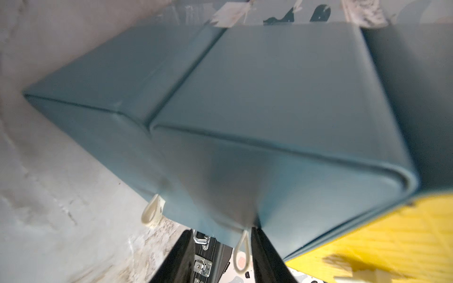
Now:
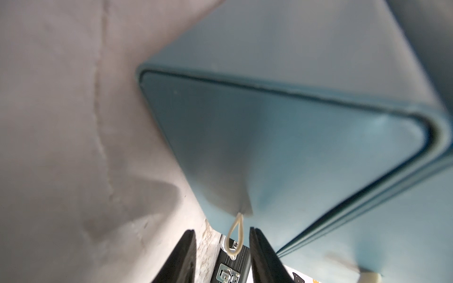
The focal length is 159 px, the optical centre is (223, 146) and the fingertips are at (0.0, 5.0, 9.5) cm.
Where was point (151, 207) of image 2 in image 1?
[74, 187]
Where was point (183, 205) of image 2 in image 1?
[117, 190]
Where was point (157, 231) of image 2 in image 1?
[89, 209]
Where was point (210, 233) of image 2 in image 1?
[170, 223]
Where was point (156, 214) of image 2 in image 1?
[83, 194]
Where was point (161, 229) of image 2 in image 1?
[93, 208]
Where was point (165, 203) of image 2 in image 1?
[93, 186]
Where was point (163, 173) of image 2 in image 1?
[84, 163]
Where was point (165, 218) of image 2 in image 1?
[95, 199]
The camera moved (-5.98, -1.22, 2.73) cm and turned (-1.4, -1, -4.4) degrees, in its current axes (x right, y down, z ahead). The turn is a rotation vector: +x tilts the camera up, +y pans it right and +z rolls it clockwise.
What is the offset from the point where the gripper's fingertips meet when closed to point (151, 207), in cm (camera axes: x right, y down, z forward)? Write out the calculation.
Match in image 1: (74, 187)
Lens distortion: small
Without the rotation = (74, 187) rotated by (1.4, 1, 4.4) degrees = (77, 171)
Disparity in x = 77 - 151 = -74 px
Pixels from centre = 77 - 223 = -146 px
Depth = (focal length * move right - pixels from centre * move ahead) / disparity = (159 * (-5.98) - (-146) * 2.73) / (-74) = (-950.82 - (-398.58)) / (-74) = -552.24 / (-74) = 7.5 cm
Right of the camera ~ -3.4 cm
Down from the camera ~ 2.6 cm
Offset = (right, down, depth) - fingertips = (-3.4, 2.6, 7.5) - (0.0, 5.0, 9.5) = (-3.4, -2.4, -2.0) cm
If I closed now, would that point be between the fingertips? no
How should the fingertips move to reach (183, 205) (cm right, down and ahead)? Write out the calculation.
Match in image 1: (117, 190)
Lens distortion: small
Without the rotation = (117, 190) rotated by (1.4, 1, 4.4) degrees = (119, 177)
Disparity in x = 119 - 183 = -64 px
Pixels from centre = 119 - 223 = -104 px
Depth = (focal length * move right - pixels from centre * move ahead) / disparity = (159 * (-5.98) - (-104) * 2.73) / (-64) = (-950.82 - (-283.92)) / (-64) = -666.9 / (-64) = 10.4 cm
Right of the camera ~ -2.6 cm
Down from the camera ~ 3.6 cm
Offset = (right, down, depth) - fingertips = (-2.6, 3.6, 10.4) - (0.0, 5.0, 9.5) = (-2.6, -1.4, 0.9) cm
If I closed now, would that point be between the fingertips? maybe
